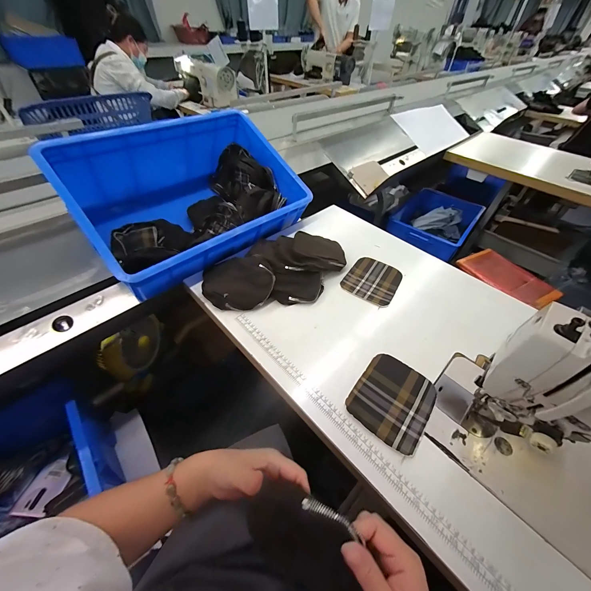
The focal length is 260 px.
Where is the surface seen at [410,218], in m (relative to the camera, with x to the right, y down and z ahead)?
(0.655, -0.440, 1.477)

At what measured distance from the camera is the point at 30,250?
605mm

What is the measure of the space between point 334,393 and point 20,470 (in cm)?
68.4

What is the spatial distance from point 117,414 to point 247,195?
68.0 cm

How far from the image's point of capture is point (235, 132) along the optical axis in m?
0.782

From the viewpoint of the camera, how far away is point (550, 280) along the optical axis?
4.207 feet

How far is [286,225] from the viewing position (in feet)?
2.500

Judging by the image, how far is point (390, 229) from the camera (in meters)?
1.246

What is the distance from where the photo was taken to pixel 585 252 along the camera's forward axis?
1.070 m

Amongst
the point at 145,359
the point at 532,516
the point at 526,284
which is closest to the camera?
the point at 532,516

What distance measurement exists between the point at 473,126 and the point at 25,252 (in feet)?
7.508

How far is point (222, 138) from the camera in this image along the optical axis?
78.8cm

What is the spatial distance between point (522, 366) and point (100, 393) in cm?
106.6

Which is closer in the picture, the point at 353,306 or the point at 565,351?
the point at 565,351

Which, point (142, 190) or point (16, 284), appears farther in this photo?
point (142, 190)

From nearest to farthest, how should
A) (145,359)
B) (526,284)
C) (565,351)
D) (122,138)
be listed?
(565,351), (122,138), (145,359), (526,284)

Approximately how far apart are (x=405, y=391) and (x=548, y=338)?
0.727ft

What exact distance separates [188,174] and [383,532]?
91.5 cm

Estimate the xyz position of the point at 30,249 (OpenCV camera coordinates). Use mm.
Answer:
(-621, -108, 605)

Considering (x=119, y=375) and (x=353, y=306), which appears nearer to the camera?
(x=353, y=306)

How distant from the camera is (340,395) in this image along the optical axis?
42.8 centimetres

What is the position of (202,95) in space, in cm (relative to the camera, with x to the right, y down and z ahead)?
(-58.3, -125.2, 162.0)

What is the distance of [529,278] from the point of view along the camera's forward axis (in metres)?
1.019
